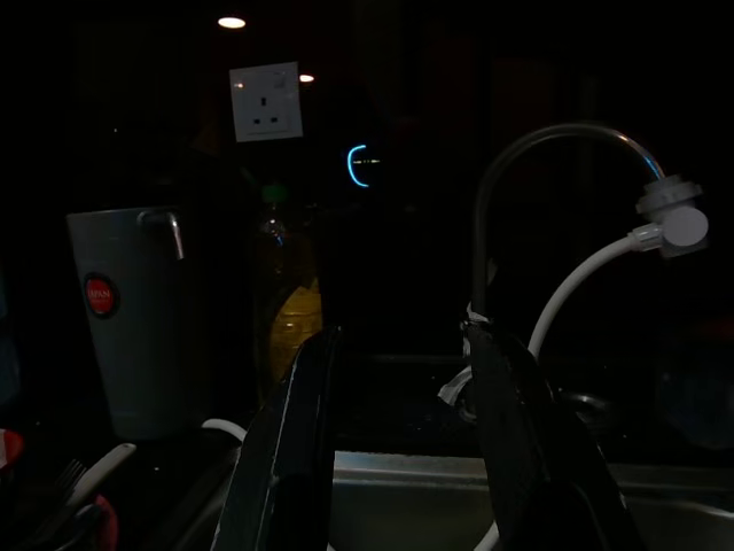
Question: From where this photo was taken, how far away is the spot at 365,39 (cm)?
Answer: About 50.2 cm

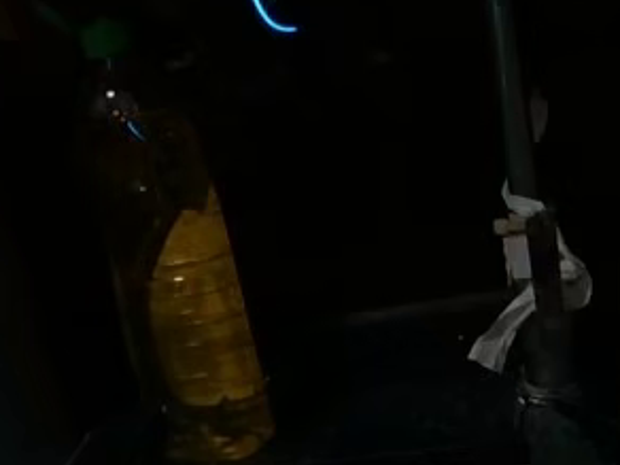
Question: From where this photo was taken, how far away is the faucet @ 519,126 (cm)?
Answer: About 45.4 cm

